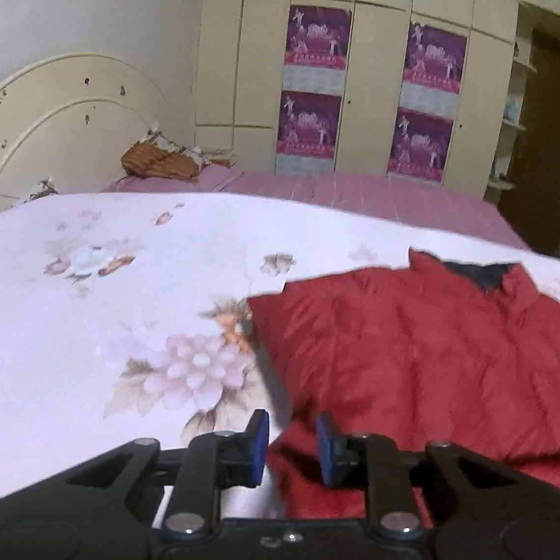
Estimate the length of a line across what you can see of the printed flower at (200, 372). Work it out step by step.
True span ≈ 6.7 cm
Opposite edges: (156, 369), (243, 375)
Span in pixels = sqrt((243 - 156)^2 + (375 - 369)^2) = 87 px
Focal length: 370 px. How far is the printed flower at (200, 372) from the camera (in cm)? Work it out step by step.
Depth = focal length * true span / span in pixels = 370 * 6.7 / 87 = 28.5 cm
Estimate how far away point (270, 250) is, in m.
0.44
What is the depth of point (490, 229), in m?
1.45
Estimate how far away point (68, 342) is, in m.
0.27
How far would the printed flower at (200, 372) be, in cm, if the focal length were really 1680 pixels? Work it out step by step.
Depth = focal length * true span / span in pixels = 1680 * 6.7 / 87 = 129.4 cm
